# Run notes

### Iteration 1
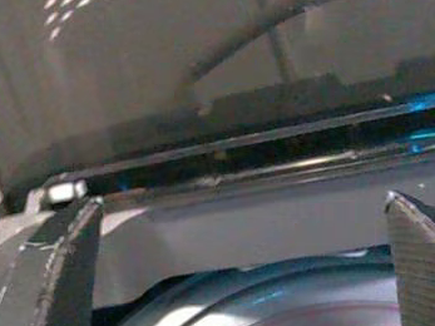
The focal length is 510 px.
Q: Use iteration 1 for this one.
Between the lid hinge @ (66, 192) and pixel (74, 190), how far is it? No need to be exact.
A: approx. 7 mm
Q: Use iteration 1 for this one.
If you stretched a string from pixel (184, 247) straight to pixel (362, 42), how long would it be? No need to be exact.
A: approx. 183 mm

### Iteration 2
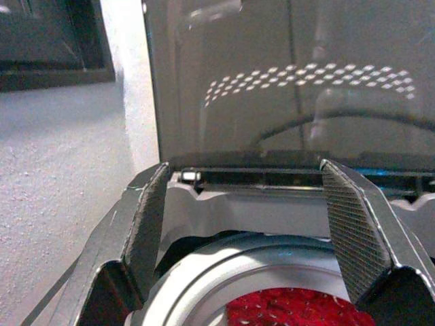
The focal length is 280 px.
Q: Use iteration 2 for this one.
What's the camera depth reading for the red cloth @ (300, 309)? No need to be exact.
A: approx. 540 mm
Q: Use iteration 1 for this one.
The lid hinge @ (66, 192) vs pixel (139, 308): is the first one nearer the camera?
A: yes
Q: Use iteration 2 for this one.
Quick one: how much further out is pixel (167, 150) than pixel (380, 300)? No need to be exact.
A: approx. 348 mm
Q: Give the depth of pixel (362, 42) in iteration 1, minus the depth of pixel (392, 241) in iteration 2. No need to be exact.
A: 260 mm
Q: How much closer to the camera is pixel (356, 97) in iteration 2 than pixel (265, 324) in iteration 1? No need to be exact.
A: 98 mm
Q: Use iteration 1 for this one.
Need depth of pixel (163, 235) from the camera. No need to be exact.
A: approx. 366 mm
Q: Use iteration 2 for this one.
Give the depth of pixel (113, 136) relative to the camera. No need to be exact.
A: approx. 558 mm
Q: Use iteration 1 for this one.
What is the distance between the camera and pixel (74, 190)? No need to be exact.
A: approx. 360 mm
